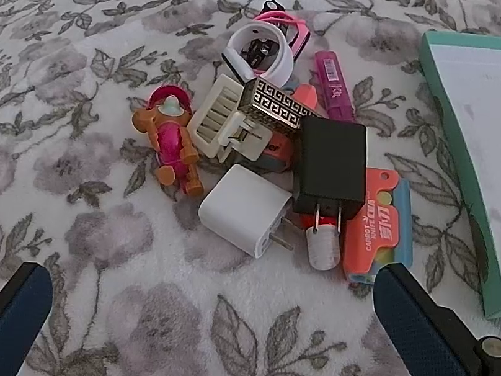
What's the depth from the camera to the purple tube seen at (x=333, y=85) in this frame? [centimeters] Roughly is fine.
The purple tube seen at (x=333, y=85) sits about 28 centimeters away.
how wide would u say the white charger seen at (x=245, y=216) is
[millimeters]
I'd put it at 45 millimeters.
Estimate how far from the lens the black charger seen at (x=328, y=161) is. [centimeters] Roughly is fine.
About 20 centimeters.
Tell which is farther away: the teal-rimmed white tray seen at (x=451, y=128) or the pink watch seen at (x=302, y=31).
The farther one is the pink watch.
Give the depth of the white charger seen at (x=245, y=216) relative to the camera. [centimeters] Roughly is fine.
Roughly 22 centimeters.
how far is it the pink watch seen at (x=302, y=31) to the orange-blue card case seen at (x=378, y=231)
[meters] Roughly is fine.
~0.17 meters
